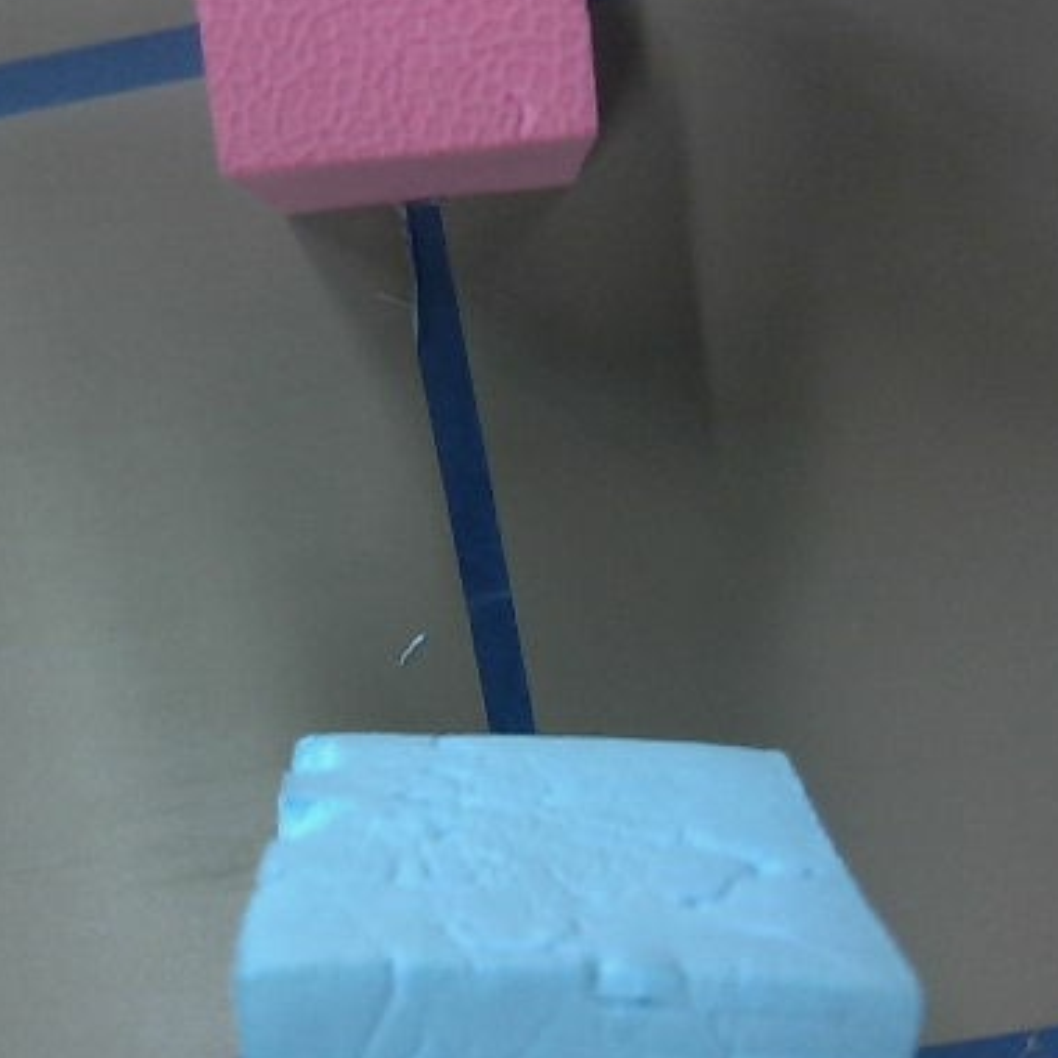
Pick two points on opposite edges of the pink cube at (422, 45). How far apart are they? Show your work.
Real size ≈ 5.8 cm
Endpoints: (204, 67), (592, 28)
Size in pixels = √((592 - 204)² + (67 - 28)²) = 390 px
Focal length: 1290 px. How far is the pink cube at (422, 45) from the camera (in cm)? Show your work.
Distance = focal length × real size / size in pixels = 1290 × 5.8 / 390 = 19.2 cm
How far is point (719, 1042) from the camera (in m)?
0.111
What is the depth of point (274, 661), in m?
0.276
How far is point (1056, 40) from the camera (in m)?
0.249
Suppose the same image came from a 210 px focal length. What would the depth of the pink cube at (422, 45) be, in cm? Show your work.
Distance = focal length × real size / size in pixels = 210 × 5.8 / 390 = 3.1 cm
